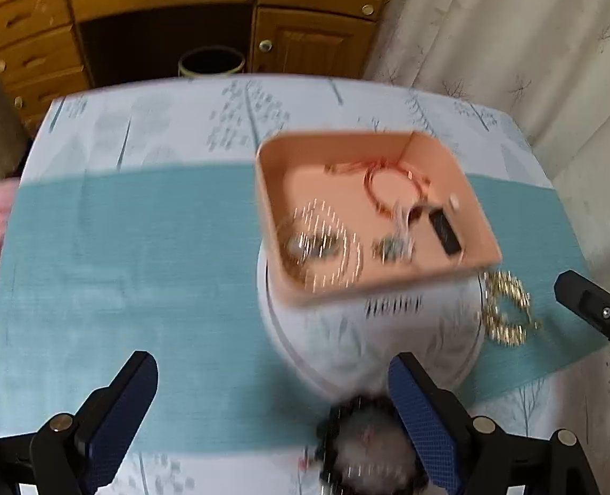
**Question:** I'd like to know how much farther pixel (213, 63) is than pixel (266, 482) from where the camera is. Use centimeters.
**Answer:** ~87.4 cm

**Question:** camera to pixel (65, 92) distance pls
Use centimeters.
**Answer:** ~74.5 cm

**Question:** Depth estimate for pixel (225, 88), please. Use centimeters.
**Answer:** ~32.3 cm

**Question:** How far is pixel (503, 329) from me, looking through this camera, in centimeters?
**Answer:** ~25.1 cm

